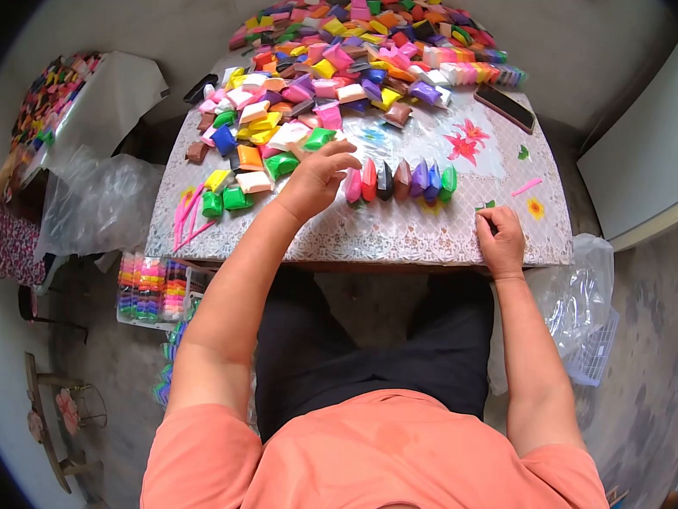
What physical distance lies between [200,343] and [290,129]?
39.4 cm

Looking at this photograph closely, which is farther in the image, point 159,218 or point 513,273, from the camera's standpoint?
point 159,218

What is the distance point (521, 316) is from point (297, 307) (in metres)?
0.451

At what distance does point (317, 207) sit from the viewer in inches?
13.81

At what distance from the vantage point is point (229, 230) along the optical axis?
459mm

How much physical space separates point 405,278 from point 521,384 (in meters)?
0.749

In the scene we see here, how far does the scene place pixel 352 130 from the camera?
0.498 meters

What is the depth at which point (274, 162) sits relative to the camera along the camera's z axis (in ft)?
1.517

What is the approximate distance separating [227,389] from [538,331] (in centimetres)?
40.3

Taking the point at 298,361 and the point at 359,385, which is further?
the point at 298,361

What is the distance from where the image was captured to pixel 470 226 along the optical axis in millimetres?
425

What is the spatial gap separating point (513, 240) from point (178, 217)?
629 millimetres

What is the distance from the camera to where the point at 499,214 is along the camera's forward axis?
0.378 meters

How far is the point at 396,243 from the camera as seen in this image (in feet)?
1.407

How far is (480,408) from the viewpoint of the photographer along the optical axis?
0.385m

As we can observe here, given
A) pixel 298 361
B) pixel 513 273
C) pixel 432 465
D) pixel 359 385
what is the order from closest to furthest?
1. pixel 432 465
2. pixel 513 273
3. pixel 359 385
4. pixel 298 361

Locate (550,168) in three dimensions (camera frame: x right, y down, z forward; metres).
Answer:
(0.497, -0.208, 0.455)

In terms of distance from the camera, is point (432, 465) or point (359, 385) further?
point (359, 385)

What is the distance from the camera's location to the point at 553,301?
57.8 cm

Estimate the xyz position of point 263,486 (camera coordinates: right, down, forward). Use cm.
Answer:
(-6.3, 18.0, 14.1)

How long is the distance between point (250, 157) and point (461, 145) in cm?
42.0

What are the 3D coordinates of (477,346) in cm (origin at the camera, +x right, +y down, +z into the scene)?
(26.3, 17.6, 43.5)

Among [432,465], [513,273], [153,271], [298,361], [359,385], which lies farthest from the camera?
[153,271]
